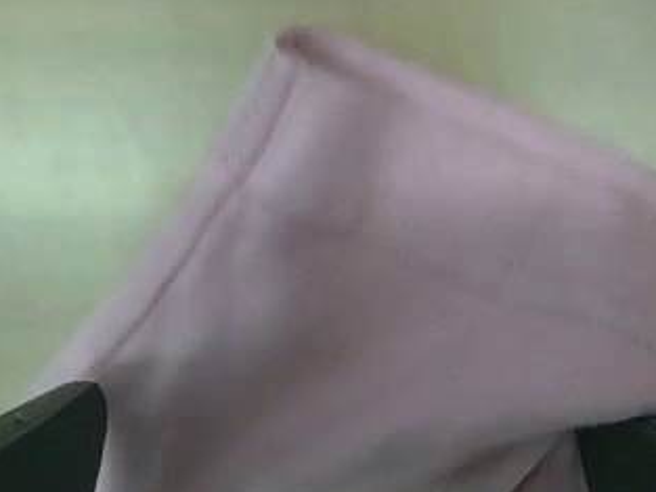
Prompt: For this image, determine the depth of pixel [141, 480].
Options: 96mm | 63mm | 148mm
Response: 148mm

Prompt: Depth of pixel [281, 482] from the viewer?
Options: 144mm | 294mm
Response: 144mm

Prompt: Depth-wise, which is further back, pixel [114, 216] or pixel [564, 352]?
Options: pixel [564, 352] | pixel [114, 216]
Response: pixel [114, 216]

Prompt: From the camera's point of view, is pixel [191, 155] more than 300mm away?
Options: Yes | No
Response: No

Prompt: Can you tell how far pixel [283, 484] is from the camera?
Options: 283mm | 396mm | 144mm | 202mm
Response: 144mm

Prompt: What's the length of the vector from pixel [564, 352] to pixel [114, 216]?
Options: 84mm | 43mm | 162mm
Response: 84mm

Prompt: What's the 3D distance pixel [275, 24] to pixel [141, 480]?
Options: 583mm | 305mm | 160mm | 84mm
Response: 84mm

